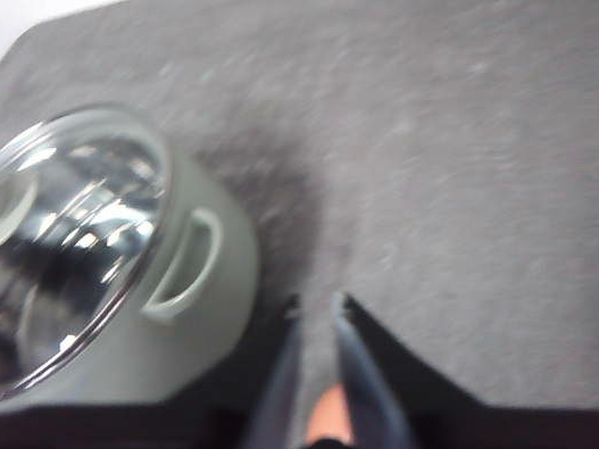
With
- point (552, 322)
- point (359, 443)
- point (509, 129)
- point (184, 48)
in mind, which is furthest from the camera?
point (184, 48)

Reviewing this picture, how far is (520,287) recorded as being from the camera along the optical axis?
0.343 m

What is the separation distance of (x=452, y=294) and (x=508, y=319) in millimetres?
41

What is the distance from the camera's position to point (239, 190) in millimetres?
505

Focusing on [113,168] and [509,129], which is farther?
[113,168]

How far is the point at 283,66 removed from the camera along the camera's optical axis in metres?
0.578

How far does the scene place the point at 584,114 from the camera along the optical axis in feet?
1.266

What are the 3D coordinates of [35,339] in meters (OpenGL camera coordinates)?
(-0.219, -0.095, -0.442)

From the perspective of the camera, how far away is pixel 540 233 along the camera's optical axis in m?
0.355

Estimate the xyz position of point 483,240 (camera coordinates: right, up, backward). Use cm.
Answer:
(13.5, -1.2, -37.1)

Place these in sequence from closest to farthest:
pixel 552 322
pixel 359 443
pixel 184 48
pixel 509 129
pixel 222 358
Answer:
1. pixel 359 443
2. pixel 552 322
3. pixel 222 358
4. pixel 509 129
5. pixel 184 48

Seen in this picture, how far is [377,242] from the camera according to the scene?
0.408 metres

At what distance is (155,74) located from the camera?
688mm

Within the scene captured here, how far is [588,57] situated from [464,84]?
9.9 centimetres

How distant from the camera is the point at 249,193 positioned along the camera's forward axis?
497 millimetres

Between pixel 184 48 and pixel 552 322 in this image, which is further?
pixel 184 48

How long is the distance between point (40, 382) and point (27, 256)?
0.184 m

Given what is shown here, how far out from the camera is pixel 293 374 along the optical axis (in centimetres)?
11.8

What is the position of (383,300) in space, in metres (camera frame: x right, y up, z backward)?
(0.063, -0.057, -0.381)

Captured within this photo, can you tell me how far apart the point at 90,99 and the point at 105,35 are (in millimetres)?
153

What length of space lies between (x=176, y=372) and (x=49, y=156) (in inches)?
8.37

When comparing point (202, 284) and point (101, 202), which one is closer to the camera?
point (202, 284)

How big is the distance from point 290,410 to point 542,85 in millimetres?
395
